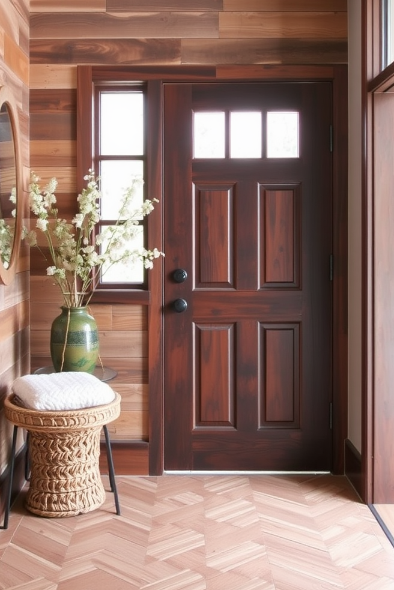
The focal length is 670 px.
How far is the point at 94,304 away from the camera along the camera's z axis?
11.5ft

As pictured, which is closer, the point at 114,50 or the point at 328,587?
the point at 328,587

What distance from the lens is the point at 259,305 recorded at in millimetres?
3519

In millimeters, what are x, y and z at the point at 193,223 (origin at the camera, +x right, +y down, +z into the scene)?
(-21, -376, 3495)

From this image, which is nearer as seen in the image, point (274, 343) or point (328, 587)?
point (328, 587)

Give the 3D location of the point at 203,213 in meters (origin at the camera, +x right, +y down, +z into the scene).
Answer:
(0.03, -0.43, 3.49)

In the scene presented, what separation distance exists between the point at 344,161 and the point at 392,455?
4.88 feet

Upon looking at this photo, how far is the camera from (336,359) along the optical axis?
351 centimetres

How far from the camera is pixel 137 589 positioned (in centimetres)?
236

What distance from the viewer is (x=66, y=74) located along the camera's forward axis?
11.4ft

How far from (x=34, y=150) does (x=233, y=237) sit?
45.3 inches

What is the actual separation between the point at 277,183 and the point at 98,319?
1181mm

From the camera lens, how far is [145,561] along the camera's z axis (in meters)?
2.56

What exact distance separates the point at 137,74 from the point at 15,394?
1745 millimetres

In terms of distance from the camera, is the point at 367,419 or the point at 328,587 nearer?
the point at 328,587

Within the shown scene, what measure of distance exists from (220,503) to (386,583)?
0.93m

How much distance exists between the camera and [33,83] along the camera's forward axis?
3.47m

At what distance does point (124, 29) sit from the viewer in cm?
344

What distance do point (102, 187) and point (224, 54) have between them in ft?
3.09

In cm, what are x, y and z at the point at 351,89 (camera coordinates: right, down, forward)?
(79, -106, 341)

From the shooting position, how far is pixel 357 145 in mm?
3290
